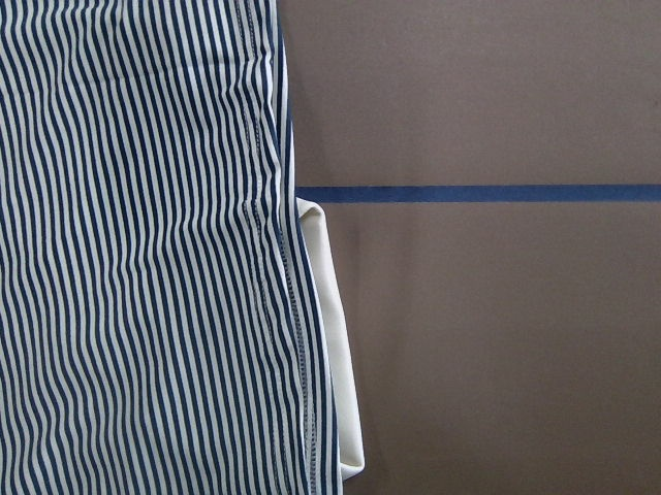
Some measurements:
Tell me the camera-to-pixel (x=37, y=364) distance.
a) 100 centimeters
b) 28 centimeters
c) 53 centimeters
b)

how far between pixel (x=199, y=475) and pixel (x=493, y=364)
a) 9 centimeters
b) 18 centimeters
b)

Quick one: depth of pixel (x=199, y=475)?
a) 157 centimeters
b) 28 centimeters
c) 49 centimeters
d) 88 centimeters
b)

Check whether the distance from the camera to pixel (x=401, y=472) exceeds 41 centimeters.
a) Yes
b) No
b)

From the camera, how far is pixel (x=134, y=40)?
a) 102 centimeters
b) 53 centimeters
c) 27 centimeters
c)

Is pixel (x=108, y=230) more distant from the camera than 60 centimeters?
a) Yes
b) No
b)

